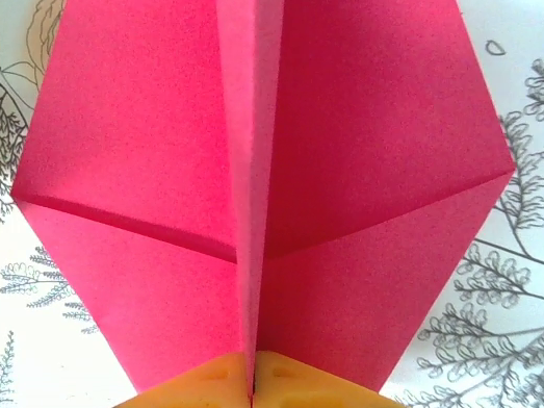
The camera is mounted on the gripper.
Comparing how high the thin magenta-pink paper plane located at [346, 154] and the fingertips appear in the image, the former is higher.
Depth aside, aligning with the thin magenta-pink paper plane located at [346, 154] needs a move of 2.1 cm right and 4.7 cm up.
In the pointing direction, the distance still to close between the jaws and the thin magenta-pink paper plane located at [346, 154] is 1.5 cm.
